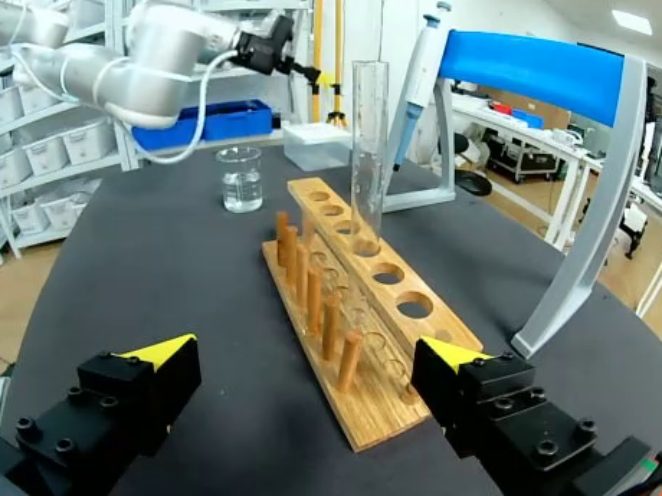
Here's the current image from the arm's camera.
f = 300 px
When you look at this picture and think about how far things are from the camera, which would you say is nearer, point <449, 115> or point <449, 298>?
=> Point <449, 298>
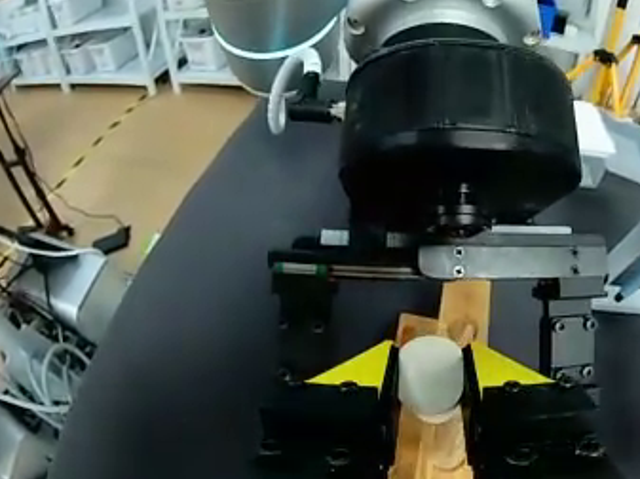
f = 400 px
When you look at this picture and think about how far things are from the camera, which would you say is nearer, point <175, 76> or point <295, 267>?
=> Point <295, 267>
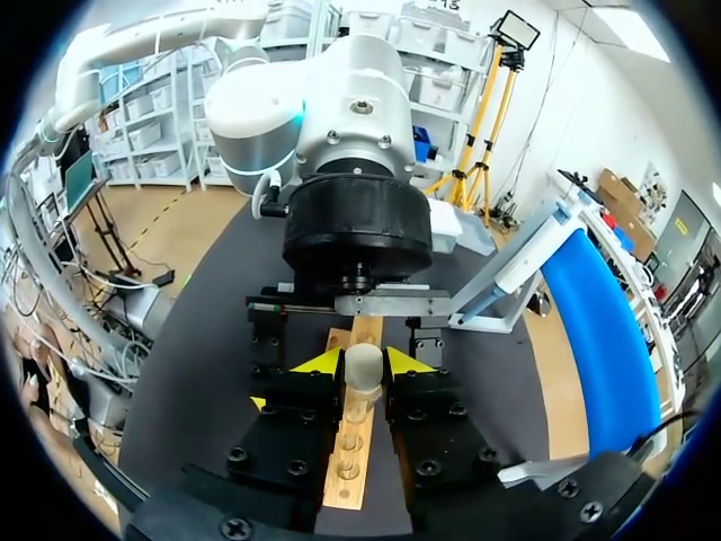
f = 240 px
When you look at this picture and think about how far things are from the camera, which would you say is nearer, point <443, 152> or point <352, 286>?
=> Point <352, 286>
